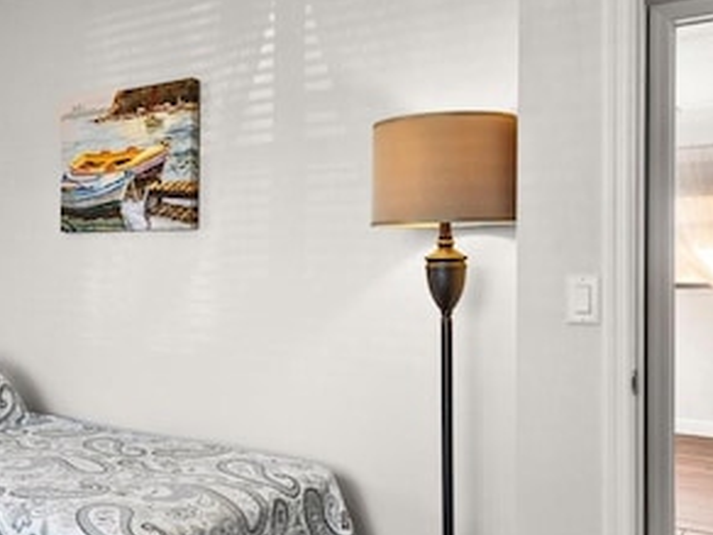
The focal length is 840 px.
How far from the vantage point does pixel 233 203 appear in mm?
3128

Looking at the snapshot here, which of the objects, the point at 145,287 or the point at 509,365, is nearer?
the point at 509,365

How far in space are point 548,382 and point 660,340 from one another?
4.02ft

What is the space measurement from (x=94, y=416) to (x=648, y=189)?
236 centimetres

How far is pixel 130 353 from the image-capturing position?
335 centimetres

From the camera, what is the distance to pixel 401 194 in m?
2.32

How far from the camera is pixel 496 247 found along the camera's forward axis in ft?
8.83

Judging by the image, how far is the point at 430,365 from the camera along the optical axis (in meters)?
2.77

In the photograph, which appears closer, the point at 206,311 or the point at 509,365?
the point at 509,365

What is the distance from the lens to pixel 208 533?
2.23 meters

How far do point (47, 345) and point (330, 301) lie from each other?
4.70 feet

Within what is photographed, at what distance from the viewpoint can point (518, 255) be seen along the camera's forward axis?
2.25 m

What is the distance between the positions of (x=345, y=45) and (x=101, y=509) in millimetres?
1722

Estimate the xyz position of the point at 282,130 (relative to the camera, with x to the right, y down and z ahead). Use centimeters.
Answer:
(-28, -49, 303)

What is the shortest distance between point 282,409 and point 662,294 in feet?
4.78

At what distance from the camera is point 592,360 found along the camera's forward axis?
2.16 m

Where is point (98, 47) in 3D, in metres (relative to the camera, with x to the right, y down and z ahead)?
(-1.09, -0.93, 3.42)

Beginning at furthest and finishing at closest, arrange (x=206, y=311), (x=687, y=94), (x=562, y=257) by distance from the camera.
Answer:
(x=687, y=94) → (x=206, y=311) → (x=562, y=257)

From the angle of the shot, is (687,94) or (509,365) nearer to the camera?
(509,365)

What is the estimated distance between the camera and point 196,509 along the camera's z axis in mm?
2284

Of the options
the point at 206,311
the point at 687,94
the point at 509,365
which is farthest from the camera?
the point at 687,94

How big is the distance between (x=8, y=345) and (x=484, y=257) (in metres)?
2.24

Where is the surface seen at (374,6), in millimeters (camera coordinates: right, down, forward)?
(48, -873, 2878)
